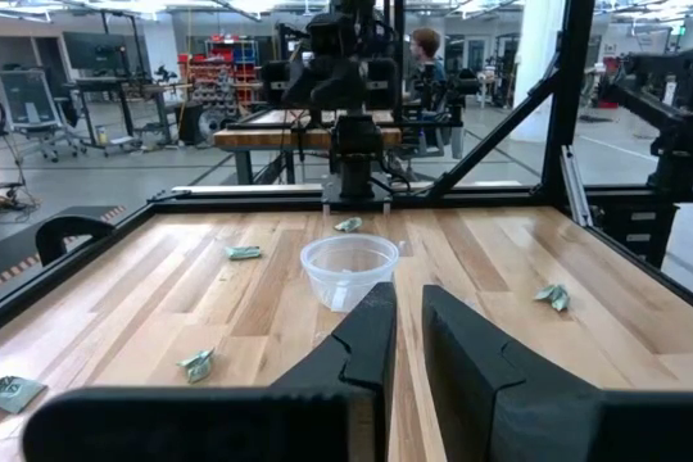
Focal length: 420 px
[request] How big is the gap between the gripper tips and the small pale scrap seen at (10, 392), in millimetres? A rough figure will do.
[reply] 382 millimeters
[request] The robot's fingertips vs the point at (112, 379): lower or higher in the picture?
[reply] higher
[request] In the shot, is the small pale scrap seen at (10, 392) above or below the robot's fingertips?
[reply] below
